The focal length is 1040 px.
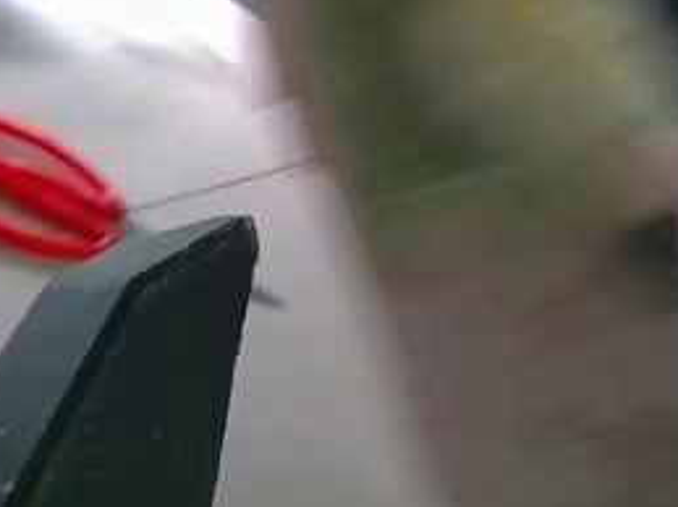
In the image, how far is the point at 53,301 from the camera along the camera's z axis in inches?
3.16

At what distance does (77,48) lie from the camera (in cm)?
60.3

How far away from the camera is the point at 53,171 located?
0.47 meters

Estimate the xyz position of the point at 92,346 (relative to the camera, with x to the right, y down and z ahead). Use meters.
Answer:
(-0.016, 0.006, 0.074)

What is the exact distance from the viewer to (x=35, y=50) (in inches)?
22.58

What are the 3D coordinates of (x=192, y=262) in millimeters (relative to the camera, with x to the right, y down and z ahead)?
(-12, 1, 92)

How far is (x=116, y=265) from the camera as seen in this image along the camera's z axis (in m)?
0.09

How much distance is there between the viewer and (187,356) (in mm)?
88

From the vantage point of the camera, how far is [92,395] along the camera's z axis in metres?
0.07

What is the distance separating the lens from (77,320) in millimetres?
77

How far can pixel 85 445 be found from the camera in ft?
0.23
